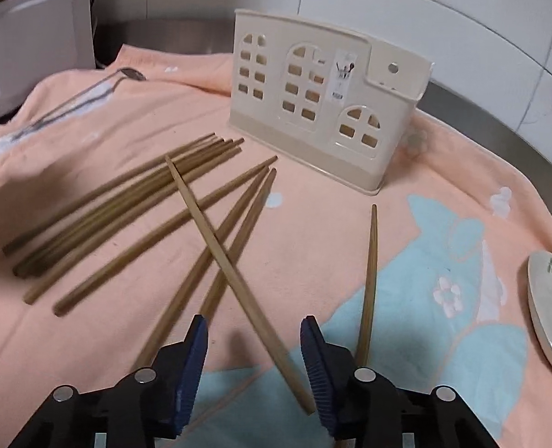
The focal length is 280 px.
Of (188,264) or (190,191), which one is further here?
(190,191)

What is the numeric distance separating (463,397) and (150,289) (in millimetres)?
225

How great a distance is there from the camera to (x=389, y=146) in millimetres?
232

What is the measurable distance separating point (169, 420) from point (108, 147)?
284mm

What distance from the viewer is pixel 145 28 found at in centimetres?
40.3

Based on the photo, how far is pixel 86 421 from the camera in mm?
51

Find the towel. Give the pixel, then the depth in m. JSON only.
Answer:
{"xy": [24, 330], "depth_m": 0.115}

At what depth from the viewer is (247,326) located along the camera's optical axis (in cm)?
15.5

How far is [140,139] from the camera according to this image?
0.894 feet

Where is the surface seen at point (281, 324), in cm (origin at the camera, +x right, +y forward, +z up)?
(0.4, 15.9, -5.9)

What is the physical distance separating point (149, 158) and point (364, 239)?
0.689ft

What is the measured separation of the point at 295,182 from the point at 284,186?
0.048 feet

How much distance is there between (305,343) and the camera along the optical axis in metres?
0.110

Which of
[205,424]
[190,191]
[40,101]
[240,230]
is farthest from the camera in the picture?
[40,101]

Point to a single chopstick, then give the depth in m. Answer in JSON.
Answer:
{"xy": [369, 280], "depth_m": 0.193}

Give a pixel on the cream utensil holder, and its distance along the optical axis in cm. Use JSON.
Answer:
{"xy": [326, 102], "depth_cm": 23.3}

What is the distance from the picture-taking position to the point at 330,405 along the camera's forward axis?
0.068m

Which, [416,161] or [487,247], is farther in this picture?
[416,161]

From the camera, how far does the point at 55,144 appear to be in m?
0.255

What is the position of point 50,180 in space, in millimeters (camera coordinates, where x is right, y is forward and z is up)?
(-220, 211, 50)
